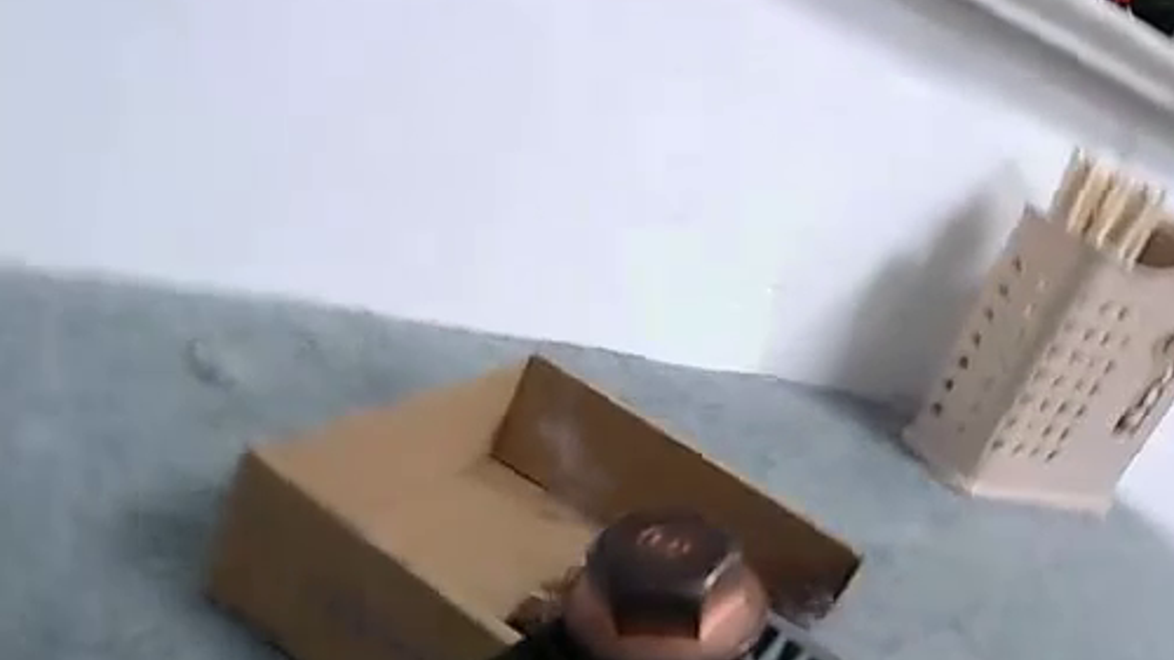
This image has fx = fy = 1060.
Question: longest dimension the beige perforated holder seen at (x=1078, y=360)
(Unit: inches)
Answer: About 7.7 inches

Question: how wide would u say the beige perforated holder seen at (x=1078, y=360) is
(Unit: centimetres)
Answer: About 13.3 centimetres

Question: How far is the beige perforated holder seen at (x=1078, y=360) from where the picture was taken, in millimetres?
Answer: About 593 millimetres

